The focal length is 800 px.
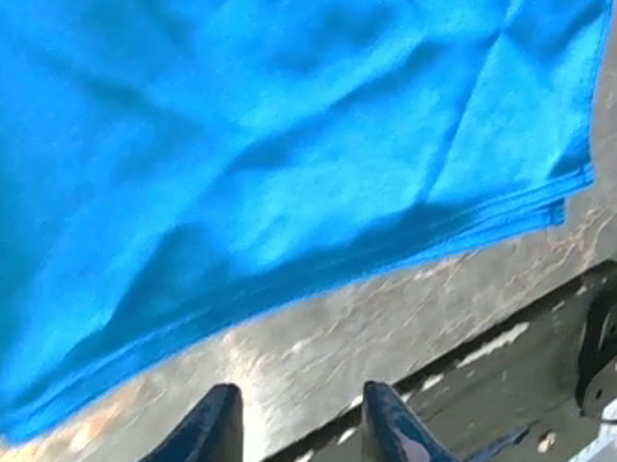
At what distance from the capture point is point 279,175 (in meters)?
0.21

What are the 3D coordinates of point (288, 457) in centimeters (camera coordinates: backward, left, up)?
(-26.3, 0.7, -7.6)

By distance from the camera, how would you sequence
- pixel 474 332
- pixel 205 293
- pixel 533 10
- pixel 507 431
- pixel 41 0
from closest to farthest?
pixel 41 0 → pixel 205 293 → pixel 533 10 → pixel 474 332 → pixel 507 431

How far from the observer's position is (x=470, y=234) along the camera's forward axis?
277 millimetres

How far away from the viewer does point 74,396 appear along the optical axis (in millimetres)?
184

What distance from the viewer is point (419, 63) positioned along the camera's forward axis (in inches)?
9.29

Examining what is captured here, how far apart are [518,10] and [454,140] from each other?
4.6 centimetres

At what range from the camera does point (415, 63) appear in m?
0.23

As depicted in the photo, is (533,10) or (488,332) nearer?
(533,10)

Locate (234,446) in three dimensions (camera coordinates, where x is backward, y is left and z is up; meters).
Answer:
(-0.118, 0.011, -0.033)

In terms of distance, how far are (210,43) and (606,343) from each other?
27.8cm

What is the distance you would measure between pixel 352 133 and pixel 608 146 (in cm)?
15.9

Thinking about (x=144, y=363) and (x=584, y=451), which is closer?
(x=144, y=363)

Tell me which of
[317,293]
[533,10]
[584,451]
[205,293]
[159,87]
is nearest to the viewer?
[159,87]

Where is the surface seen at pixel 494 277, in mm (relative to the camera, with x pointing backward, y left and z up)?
(-311, -73, -18)

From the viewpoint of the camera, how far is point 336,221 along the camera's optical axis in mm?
233

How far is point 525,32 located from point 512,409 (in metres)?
0.18

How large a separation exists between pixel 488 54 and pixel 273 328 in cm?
11.0

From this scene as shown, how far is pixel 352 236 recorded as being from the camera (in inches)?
9.46

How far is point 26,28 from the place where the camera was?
15.7 cm

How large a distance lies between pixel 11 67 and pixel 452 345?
20.3 centimetres

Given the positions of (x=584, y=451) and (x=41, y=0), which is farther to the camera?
(x=584, y=451)

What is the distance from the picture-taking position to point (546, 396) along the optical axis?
14.89 inches
